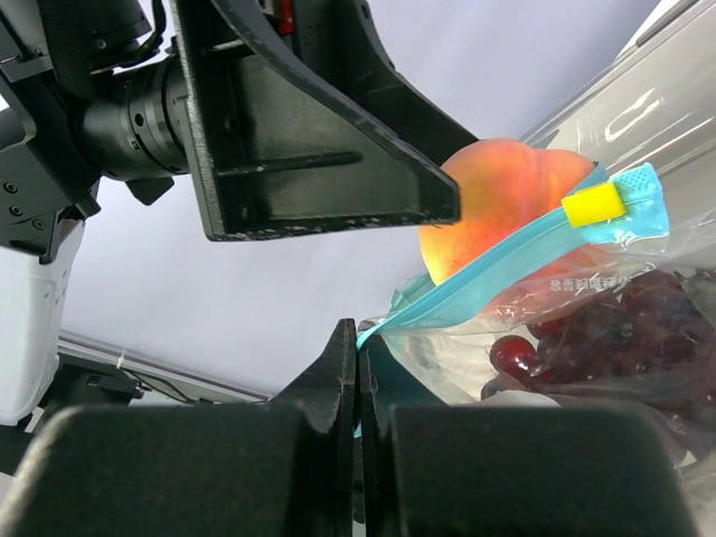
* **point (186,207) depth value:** 24.1in
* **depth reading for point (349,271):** 27.7in
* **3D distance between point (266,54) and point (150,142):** 4.2in
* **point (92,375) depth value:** 15.5in
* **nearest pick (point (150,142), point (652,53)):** Point (150,142)
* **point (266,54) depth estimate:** 5.2in
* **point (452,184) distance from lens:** 5.4in
